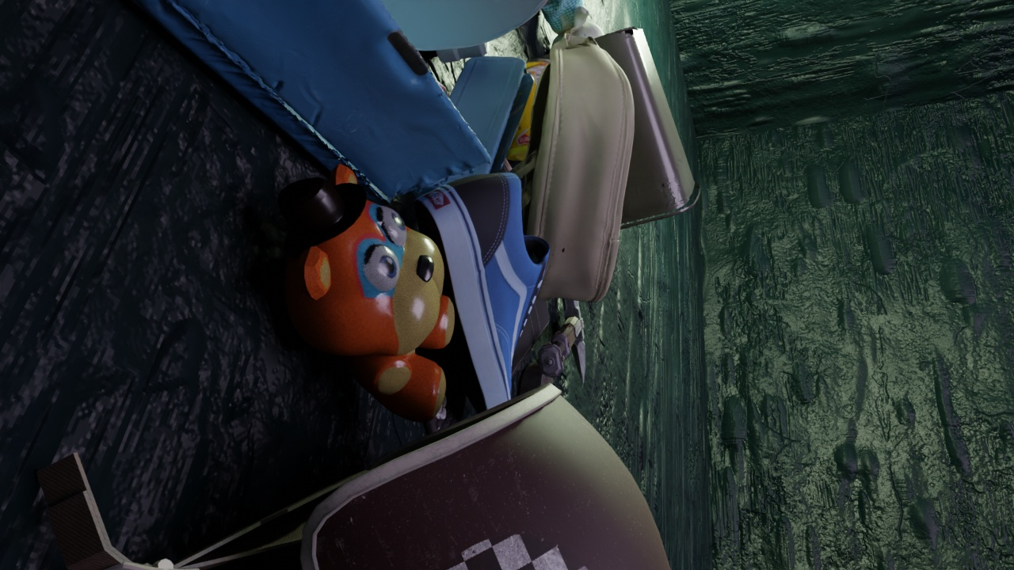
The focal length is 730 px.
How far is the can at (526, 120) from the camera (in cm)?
82.5
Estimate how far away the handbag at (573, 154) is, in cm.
71.2
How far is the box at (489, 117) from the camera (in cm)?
64.4
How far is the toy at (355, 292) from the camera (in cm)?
45.1
